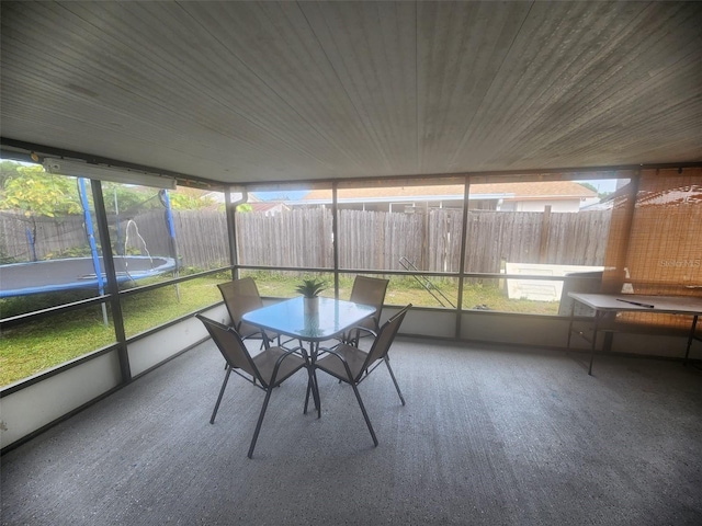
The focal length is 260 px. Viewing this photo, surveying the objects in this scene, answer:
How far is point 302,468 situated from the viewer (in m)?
1.75

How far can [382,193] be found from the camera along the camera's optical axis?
5.38m

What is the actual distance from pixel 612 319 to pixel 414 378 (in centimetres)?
249

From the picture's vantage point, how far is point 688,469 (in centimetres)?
173

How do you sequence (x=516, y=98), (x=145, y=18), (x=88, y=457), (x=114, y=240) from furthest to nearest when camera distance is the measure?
(x=114, y=240) → (x=88, y=457) → (x=516, y=98) → (x=145, y=18)

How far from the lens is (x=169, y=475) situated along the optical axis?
172 centimetres

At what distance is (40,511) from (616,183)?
5535 mm

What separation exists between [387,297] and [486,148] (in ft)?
8.34

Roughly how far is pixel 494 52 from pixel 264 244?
3935 mm

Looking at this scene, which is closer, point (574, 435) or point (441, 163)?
point (574, 435)

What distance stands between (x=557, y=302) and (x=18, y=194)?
226 inches

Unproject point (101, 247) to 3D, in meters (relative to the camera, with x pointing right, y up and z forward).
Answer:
(-2.39, 0.15, 2.53)

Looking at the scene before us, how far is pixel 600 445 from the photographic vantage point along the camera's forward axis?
1.93 metres

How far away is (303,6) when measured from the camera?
0.77 meters

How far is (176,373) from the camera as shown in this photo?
114 inches

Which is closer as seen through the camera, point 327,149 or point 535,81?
point 535,81

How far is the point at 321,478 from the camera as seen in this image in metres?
1.69

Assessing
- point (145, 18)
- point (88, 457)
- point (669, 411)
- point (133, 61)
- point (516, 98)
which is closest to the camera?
point (145, 18)

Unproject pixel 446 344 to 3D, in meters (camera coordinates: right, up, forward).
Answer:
(1.29, -1.10, 3.55)

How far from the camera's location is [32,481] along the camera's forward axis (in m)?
1.68

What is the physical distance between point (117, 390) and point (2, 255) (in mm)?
1539

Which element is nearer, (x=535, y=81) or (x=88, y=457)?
(x=535, y=81)

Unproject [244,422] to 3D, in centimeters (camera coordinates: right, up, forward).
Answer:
(-88, -131, 218)
